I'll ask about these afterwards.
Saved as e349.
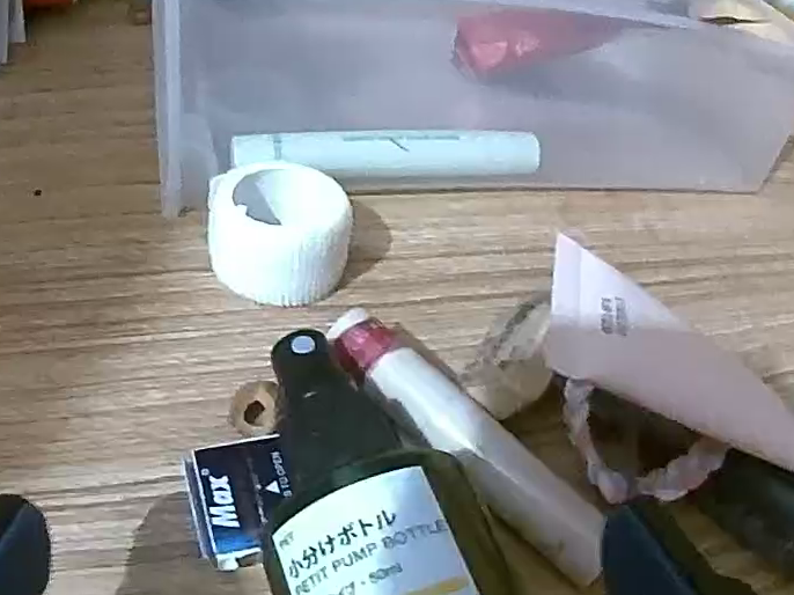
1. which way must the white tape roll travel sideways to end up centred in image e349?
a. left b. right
b
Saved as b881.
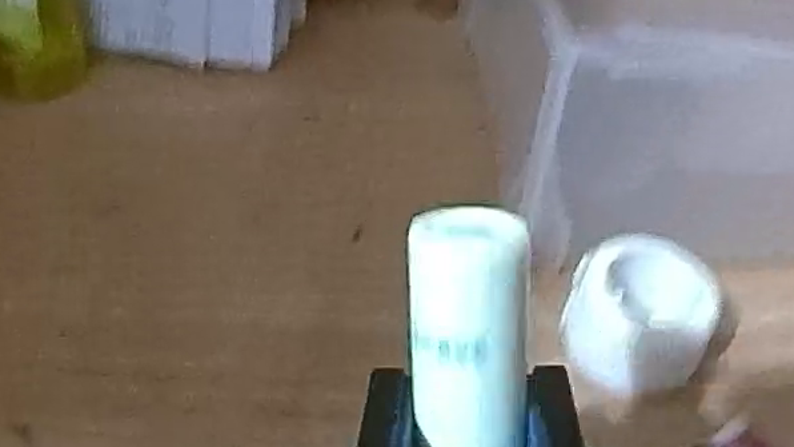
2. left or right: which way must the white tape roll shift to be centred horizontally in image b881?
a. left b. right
a
